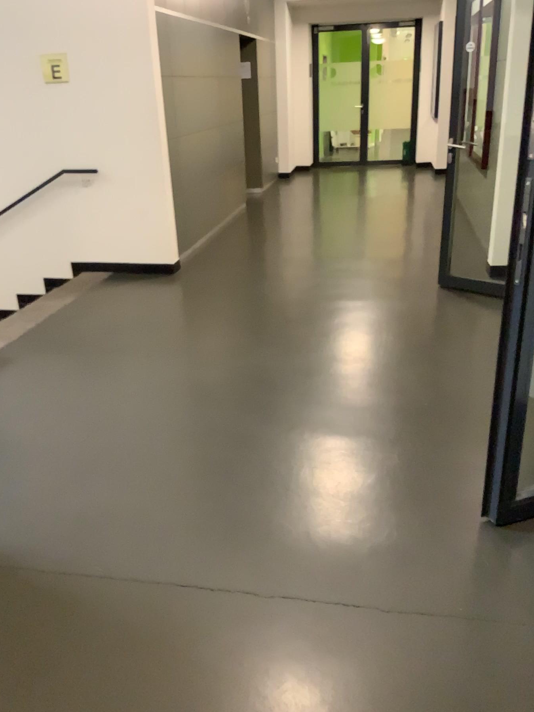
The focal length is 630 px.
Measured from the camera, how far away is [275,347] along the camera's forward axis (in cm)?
392

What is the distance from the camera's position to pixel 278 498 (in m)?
2.48

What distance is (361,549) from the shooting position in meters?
2.18

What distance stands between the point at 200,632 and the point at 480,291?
3.56 m

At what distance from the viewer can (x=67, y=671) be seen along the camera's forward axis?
5.85 feet

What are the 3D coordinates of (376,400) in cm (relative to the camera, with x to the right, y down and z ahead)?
(55, 23, 322)

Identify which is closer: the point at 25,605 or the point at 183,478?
the point at 25,605

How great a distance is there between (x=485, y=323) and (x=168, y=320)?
215 cm

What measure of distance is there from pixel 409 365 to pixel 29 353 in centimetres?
234

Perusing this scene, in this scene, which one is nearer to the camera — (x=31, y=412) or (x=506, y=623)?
(x=506, y=623)

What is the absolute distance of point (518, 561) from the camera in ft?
6.92

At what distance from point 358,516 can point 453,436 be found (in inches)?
30.1

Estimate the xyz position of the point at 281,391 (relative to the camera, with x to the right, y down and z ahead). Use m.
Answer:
(0.08, 0.19, 3.35)

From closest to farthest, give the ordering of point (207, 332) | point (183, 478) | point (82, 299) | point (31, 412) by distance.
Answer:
point (183, 478) → point (31, 412) → point (207, 332) → point (82, 299)

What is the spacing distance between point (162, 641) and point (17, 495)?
1014mm

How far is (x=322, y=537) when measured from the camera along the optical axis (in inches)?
88.6

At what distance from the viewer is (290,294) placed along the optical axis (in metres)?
4.91

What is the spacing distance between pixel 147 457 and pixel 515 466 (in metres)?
1.50

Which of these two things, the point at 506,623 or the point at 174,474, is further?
the point at 174,474

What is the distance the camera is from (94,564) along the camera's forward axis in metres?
2.17

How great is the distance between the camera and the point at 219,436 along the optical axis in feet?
9.66

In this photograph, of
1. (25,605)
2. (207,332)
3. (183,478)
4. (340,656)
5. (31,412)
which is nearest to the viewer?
(340,656)

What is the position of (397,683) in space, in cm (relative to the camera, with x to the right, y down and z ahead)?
(34, 87, 171)
